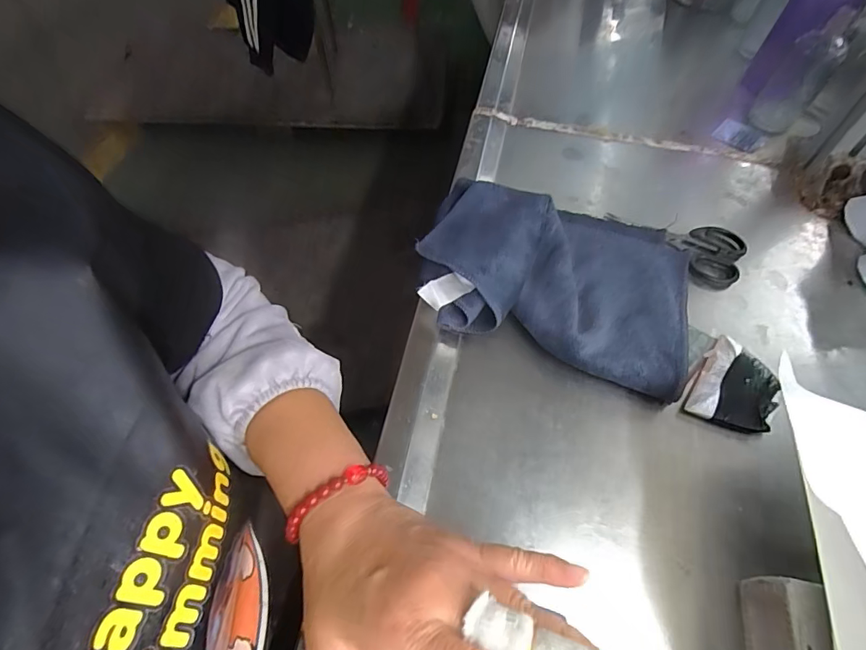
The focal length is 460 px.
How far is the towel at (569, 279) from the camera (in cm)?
41.4
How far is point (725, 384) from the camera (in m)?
0.373
